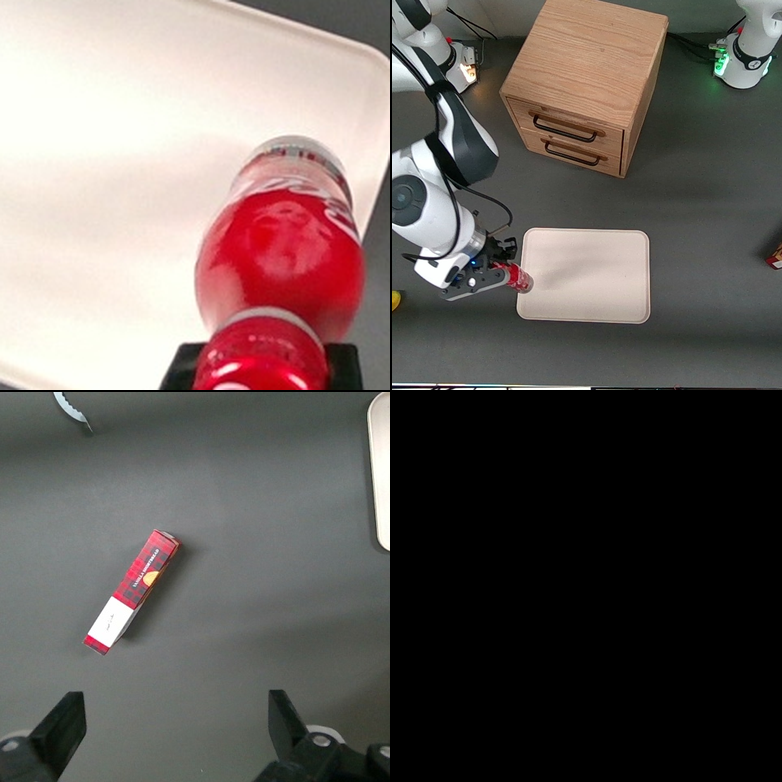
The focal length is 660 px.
**Question:** Is the spot at pixel (x=150, y=74) more than 30 centimetres from where the picture was taken? Answer in JSON.
**Answer:** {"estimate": true}

**Question:** Which is further into the scene, the spot at pixel (x=215, y=43) or the bottle seen at (x=275, y=248)? Answer in JSON.
**Answer:** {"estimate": "spot at pixel (x=215, y=43)"}

**Question:** Is the camera closer to the spot at pixel (x=214, y=64) than to the spot at pixel (x=292, y=356)? Answer in JSON.
**Answer:** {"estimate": false}

**Question:** what is distance of the spot at pixel (x=28, y=361) to the camera
Answer in cm. Answer in JSON.
**Answer:** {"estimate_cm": 43.8}

